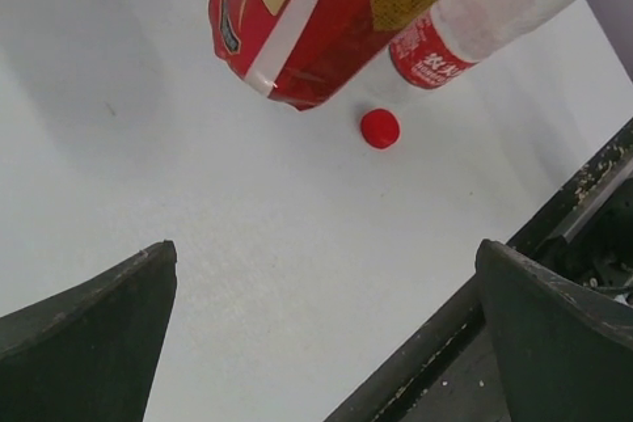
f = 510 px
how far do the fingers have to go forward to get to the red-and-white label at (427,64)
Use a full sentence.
The forward offset of the red-and-white label at (427,64) from the gripper's fingertips along the gripper's axis is 8.9 inches.

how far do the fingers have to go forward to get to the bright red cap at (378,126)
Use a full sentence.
The forward offset of the bright red cap at (378,126) from the gripper's fingertips along the gripper's axis is 8.5 inches.

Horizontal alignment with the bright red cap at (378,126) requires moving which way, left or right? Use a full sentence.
To reach the bright red cap at (378,126), the hand has to go right.

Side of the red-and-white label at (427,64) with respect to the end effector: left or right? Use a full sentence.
The red-and-white label at (427,64) is positioned to the gripper's right.

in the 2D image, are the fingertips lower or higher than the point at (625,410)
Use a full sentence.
In the 2D image, the fingertips appear higher than the point at (625,410).

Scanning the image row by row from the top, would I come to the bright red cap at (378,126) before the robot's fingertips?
Yes.

